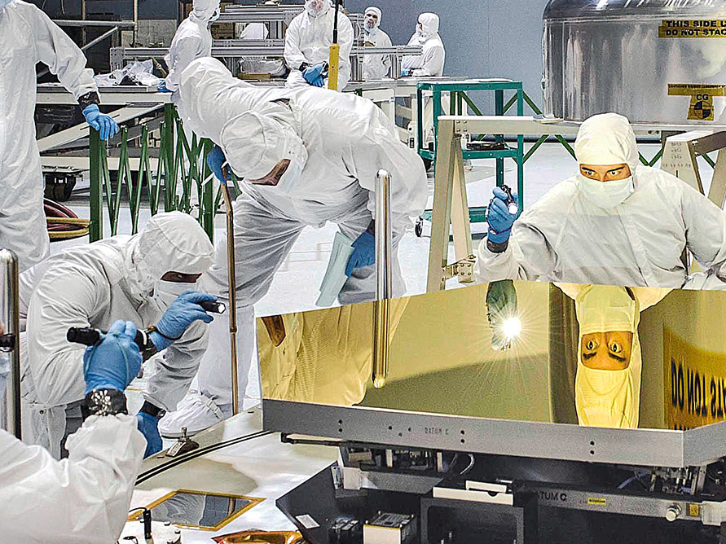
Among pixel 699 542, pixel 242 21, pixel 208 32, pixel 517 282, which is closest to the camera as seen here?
pixel 699 542

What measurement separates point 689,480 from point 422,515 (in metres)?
0.49

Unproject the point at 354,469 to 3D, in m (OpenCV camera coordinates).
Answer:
(-0.01, 0.39, 2.57)

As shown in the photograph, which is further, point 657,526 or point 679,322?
point 679,322

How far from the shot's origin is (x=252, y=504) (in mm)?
2960

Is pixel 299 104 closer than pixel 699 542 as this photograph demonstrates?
No

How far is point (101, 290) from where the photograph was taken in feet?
12.6

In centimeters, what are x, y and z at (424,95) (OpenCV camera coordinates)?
(47, -135, 981)

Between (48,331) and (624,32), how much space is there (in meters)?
1.91

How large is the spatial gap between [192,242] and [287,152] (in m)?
0.57

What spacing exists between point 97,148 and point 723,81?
17.4ft

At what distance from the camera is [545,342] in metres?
2.81

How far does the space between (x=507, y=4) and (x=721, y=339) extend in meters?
12.7

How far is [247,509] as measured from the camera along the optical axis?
293 cm

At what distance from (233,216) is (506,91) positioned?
1191 cm

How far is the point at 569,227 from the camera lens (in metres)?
3.92

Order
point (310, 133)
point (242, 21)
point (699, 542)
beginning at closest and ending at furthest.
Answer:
point (699, 542)
point (310, 133)
point (242, 21)

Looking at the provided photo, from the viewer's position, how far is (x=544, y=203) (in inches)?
158

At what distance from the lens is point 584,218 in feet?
12.8

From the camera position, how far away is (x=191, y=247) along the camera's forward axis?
3814 mm

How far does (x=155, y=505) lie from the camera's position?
9.67 ft

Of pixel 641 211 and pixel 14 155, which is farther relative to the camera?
pixel 14 155

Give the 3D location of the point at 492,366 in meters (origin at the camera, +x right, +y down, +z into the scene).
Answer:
(0.26, 0.19, 2.59)
